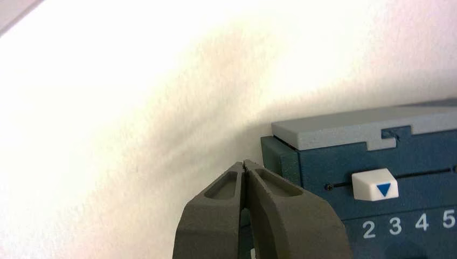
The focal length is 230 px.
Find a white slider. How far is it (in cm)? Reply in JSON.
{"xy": [375, 184], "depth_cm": 11.1}
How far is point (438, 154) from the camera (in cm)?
12.3
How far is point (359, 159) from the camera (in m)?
0.122
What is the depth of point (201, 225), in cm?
7.2
